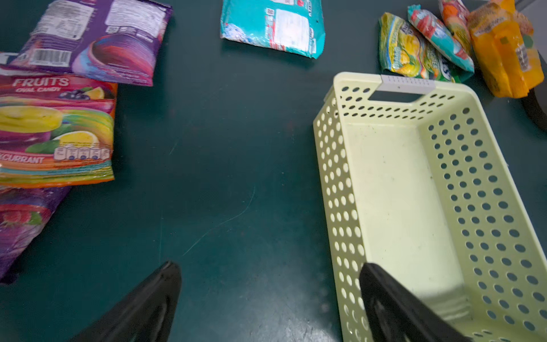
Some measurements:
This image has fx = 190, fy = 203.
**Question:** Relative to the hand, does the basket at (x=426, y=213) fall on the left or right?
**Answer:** right

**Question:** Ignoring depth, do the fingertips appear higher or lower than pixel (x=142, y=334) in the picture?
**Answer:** higher

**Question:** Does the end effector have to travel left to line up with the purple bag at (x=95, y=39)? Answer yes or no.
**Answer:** yes

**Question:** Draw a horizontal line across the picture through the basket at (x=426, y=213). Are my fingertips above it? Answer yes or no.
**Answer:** no

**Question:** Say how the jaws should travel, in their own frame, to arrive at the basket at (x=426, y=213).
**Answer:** 22.4 cm right, 9.2 cm down, 15.4 cm forward

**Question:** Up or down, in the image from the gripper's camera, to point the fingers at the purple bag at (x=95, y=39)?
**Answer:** up

